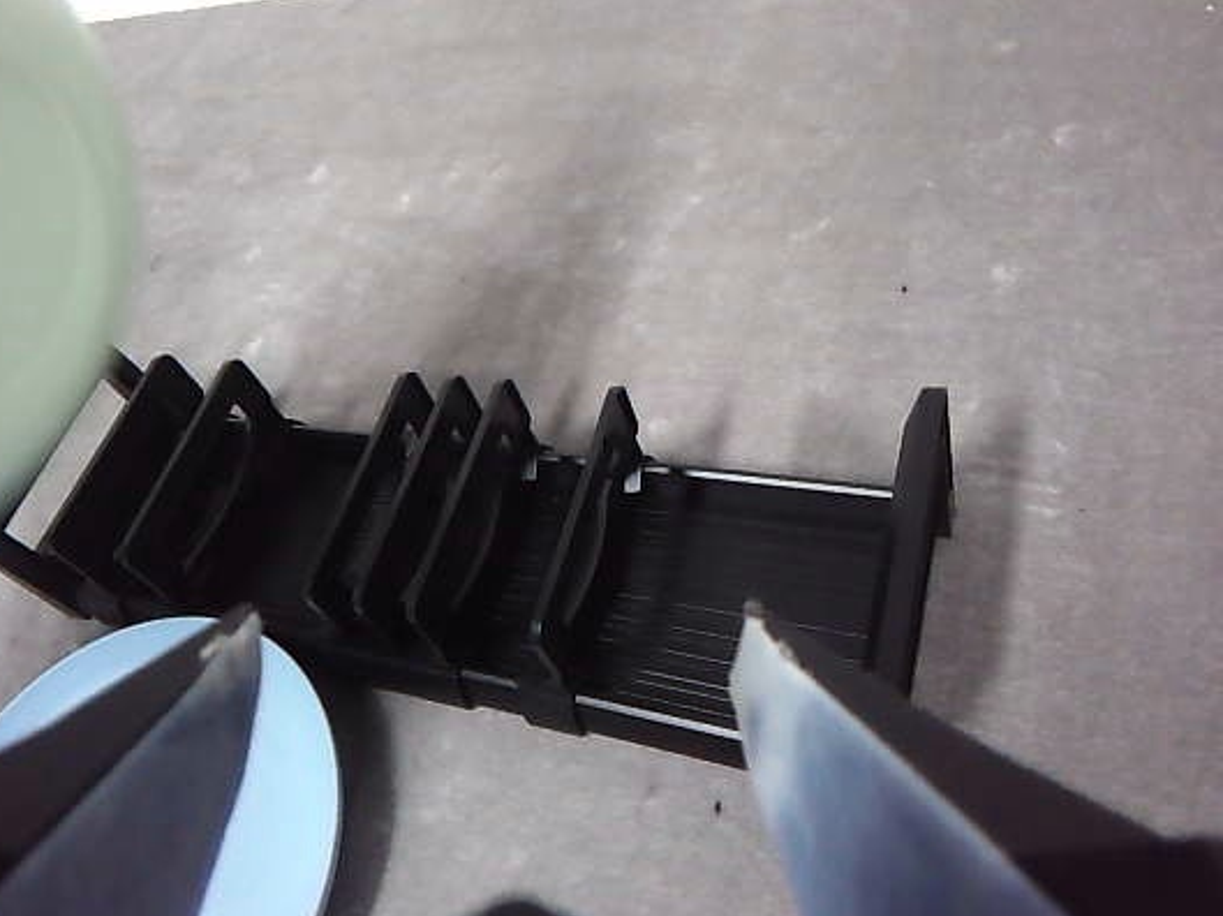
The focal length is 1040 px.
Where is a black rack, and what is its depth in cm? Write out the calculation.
Position in the image: (445, 560)
Edges: (447, 701), (461, 380)
Span in pixels = √((461 − 447)² + (701 − 380)²) = 321 px
Physical span ≈ 12.7 cm
Depth = focal length × physical span ÷ span in pixels = 1040 × 12.7 ÷ 321 = 41.1 cm
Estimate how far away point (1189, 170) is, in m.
0.44
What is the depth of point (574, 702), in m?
0.38
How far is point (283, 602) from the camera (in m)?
0.46
